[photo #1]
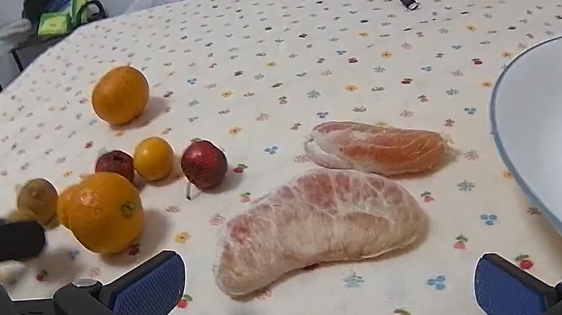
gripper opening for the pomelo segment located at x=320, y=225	1.6 inches
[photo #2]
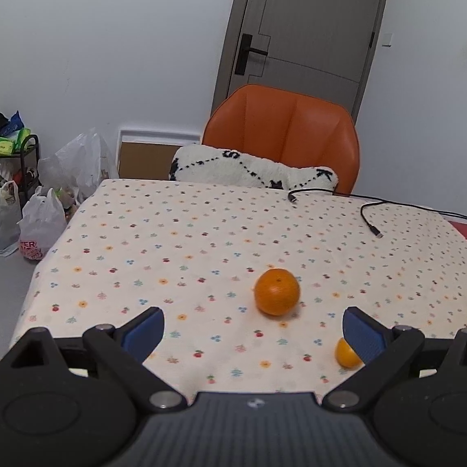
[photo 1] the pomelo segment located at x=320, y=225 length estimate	3.3 inches
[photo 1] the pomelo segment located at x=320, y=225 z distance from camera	7.4 inches
